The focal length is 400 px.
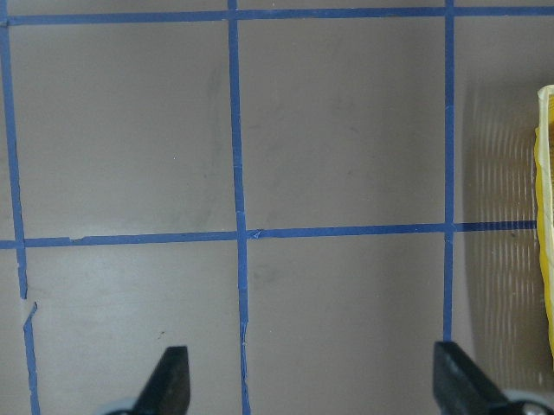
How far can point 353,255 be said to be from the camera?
1.507 ft

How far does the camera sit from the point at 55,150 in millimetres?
433

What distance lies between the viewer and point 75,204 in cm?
44.0

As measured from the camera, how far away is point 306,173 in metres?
0.448

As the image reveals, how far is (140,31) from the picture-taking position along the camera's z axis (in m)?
0.425

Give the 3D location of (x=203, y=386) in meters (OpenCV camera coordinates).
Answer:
(-0.092, 0.212, 0.467)

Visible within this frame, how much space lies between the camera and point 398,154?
0.450 metres

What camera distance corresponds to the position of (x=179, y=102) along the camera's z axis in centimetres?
43.4

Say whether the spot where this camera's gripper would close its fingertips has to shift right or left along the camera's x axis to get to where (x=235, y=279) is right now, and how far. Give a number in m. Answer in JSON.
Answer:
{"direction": "left", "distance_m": 0.064}

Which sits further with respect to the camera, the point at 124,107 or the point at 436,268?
the point at 436,268

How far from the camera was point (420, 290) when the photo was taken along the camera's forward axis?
467 millimetres

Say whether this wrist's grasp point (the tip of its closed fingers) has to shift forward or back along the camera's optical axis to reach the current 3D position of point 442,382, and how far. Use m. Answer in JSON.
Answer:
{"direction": "back", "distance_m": 0.022}

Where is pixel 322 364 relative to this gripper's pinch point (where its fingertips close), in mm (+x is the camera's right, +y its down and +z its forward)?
(36, 128, 311)

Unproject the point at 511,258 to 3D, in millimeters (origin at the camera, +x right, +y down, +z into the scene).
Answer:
(268, 63, 467)

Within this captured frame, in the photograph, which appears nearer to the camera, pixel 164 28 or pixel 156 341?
pixel 164 28

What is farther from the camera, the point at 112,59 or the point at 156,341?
the point at 156,341

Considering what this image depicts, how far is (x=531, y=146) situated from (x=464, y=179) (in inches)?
3.39

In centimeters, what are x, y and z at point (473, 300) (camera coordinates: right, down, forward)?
(22.6, 11.3, 47.0)

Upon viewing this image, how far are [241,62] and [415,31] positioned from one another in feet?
0.634

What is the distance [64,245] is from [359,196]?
334mm

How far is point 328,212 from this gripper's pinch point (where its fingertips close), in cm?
30.1

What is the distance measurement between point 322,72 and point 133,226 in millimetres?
269

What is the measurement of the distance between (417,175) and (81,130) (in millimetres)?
374

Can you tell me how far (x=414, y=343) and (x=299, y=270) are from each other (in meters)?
0.164

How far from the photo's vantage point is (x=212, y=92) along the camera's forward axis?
0.435 meters
